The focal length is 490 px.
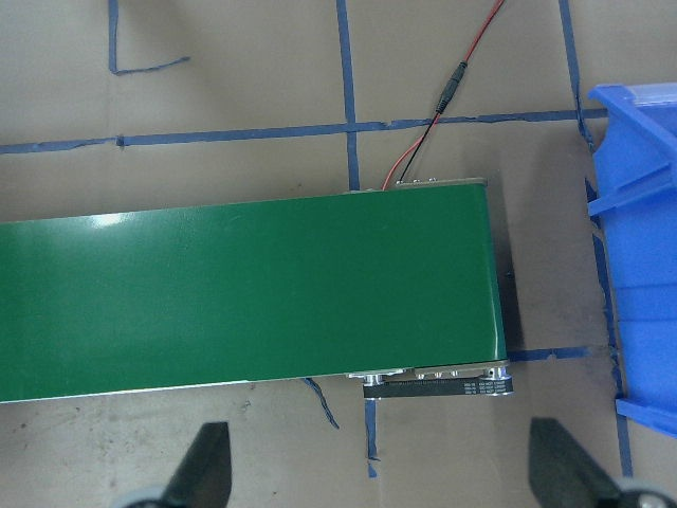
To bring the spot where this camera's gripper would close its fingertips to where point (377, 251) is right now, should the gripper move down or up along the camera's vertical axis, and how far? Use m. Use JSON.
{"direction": "up", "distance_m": 0.060}

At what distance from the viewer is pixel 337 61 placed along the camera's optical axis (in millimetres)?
513

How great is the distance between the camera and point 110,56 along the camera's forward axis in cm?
51.3

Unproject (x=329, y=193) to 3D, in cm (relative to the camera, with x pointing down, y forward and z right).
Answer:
(-6.1, 49.5, -1.1)

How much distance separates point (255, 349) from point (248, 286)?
0.053 meters

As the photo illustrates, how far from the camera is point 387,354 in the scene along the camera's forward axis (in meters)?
0.403

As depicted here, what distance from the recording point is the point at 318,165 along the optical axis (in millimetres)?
499

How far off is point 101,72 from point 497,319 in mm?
462

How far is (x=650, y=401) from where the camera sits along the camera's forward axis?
0.429m

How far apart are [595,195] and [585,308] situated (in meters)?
0.114

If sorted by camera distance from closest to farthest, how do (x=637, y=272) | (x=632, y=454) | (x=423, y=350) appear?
1. (x=423, y=350)
2. (x=637, y=272)
3. (x=632, y=454)

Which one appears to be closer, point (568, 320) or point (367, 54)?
point (568, 320)

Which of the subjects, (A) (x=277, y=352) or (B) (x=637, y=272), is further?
(B) (x=637, y=272)

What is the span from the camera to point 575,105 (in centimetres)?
50.7

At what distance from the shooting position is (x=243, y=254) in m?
0.415

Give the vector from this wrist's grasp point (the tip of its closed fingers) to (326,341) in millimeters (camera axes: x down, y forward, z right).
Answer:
(14, 245, -24)

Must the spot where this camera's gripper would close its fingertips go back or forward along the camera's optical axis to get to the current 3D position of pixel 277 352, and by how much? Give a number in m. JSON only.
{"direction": "forward", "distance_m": 0.243}

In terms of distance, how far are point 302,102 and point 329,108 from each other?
0.029 m

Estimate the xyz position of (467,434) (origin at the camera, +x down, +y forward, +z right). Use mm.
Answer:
(170, 465, 119)

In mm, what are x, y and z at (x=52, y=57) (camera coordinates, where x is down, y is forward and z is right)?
(-206, 513, -302)

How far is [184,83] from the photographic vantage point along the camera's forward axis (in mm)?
510

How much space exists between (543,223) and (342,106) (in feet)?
0.771

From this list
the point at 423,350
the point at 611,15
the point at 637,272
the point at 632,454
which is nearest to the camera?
the point at 423,350

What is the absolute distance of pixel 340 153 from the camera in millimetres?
500

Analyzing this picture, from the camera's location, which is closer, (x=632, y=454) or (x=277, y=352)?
(x=277, y=352)

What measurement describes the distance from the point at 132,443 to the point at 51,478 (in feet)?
0.270

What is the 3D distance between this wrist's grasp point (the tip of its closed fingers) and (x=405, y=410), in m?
0.324
